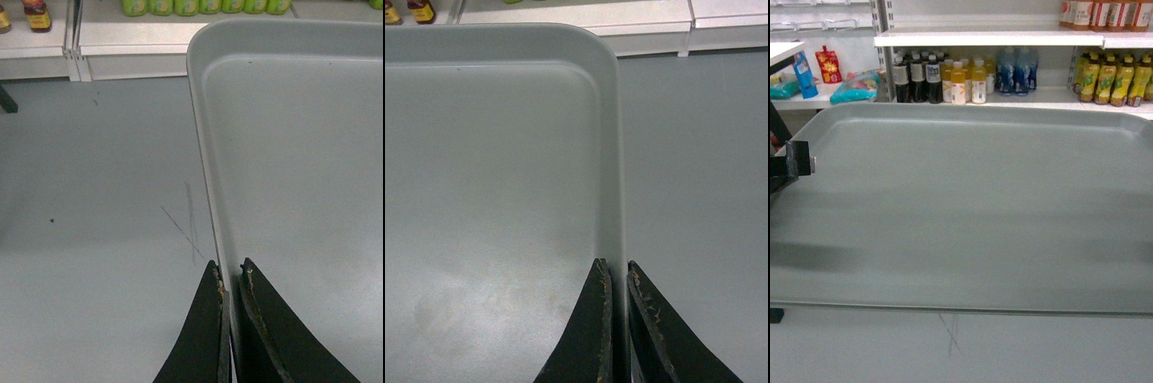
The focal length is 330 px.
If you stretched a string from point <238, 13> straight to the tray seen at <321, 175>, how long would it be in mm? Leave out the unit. 1449
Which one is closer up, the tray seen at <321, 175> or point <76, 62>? tray seen at <321, 175>
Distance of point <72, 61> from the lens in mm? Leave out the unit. 1261
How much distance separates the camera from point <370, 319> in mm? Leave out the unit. 105
